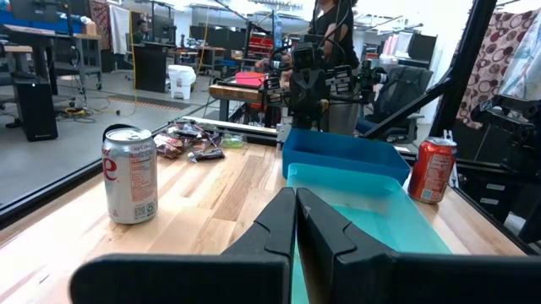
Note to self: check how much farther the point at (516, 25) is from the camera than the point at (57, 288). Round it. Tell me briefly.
The point at (516, 25) is 2.4 m farther back.
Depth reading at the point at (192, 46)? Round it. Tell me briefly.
The depth is 4.9 m.
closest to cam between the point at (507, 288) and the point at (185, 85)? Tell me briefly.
The point at (507, 288) is nearer.
